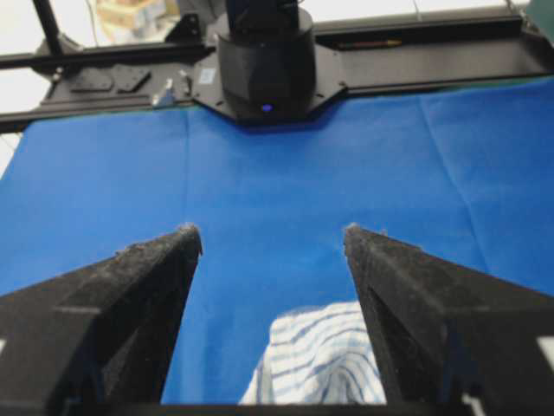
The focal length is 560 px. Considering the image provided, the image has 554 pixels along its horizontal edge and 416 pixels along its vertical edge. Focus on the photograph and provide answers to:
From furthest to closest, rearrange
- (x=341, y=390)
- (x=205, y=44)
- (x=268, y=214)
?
(x=205, y=44) → (x=268, y=214) → (x=341, y=390)

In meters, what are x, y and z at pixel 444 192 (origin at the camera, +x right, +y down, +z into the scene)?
(0.180, -0.025, 0.591)

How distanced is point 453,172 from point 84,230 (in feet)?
1.30

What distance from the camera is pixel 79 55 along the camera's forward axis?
33.40 inches

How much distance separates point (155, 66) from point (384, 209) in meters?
0.45

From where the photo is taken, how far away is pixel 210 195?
2.000 ft

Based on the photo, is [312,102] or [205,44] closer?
[312,102]

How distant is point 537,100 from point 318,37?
1.086ft

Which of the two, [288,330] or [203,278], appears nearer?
[288,330]

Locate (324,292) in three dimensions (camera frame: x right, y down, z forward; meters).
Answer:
(0.045, 0.068, 0.504)

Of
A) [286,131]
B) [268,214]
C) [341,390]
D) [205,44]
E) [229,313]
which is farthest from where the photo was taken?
[205,44]

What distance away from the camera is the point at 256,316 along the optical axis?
488 mm

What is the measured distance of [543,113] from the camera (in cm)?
68.5

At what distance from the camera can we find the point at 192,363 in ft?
1.50

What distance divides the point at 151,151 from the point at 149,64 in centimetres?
23.0

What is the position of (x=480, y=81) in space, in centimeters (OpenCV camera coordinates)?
(27.6, -18.0, 74.7)

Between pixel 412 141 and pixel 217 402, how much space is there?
383 millimetres

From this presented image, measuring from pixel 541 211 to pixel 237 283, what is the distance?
0.31m

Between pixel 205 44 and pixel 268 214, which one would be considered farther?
pixel 205 44

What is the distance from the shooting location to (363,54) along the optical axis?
0.84 metres

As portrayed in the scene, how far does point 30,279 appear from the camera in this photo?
536 mm

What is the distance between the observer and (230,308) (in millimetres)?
496

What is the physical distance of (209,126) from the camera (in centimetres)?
70.4
